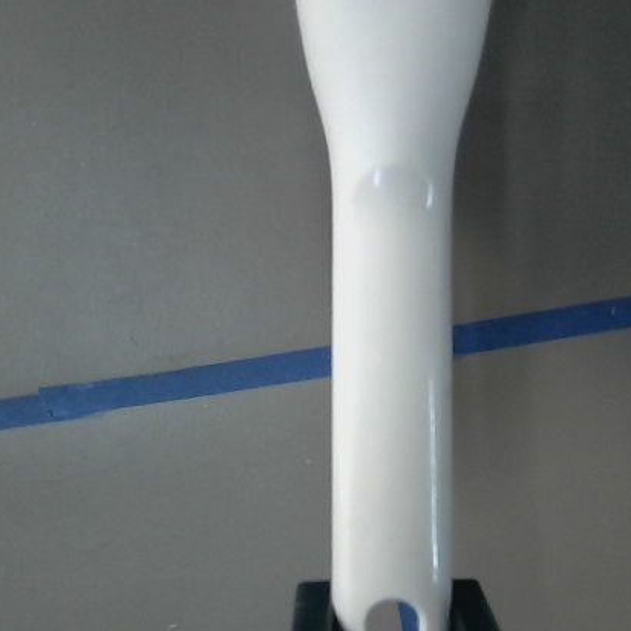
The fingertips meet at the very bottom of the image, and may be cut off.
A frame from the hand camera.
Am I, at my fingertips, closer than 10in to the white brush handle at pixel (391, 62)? yep
